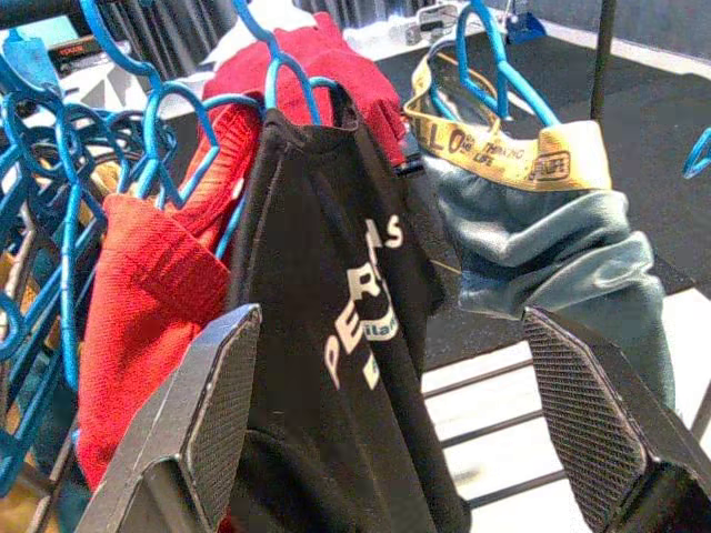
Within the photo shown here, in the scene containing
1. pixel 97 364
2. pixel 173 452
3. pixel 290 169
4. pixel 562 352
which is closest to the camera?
pixel 173 452

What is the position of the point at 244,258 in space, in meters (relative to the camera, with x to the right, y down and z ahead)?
(-0.041, 0.000, 0.172)

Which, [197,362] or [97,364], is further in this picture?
[97,364]

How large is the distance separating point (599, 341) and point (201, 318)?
0.442 ft

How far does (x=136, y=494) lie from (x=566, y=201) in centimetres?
22.0

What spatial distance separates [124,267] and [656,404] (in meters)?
0.155

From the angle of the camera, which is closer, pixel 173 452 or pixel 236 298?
pixel 173 452

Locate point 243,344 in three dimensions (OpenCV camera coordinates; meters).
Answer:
(-0.024, 0.019, 0.098)

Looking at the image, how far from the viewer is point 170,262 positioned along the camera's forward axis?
16.3 cm

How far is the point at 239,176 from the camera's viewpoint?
0.769 ft

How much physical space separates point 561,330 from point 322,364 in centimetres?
16.2

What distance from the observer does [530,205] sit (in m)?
0.241

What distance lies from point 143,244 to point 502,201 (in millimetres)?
193

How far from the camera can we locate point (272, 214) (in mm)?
195

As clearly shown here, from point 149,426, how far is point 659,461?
0.253 ft

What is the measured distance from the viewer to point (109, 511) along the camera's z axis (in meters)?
0.068

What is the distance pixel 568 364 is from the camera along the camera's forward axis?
90 mm

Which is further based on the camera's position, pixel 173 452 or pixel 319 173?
pixel 319 173

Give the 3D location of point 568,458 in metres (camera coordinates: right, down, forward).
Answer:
(0.044, 0.041, 0.091)

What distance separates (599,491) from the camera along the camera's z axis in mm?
78

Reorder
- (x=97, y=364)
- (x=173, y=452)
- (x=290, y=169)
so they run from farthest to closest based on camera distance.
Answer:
1. (x=290, y=169)
2. (x=97, y=364)
3. (x=173, y=452)

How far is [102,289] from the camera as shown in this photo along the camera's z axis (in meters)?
0.155

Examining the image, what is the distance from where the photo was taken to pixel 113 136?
0.294 meters
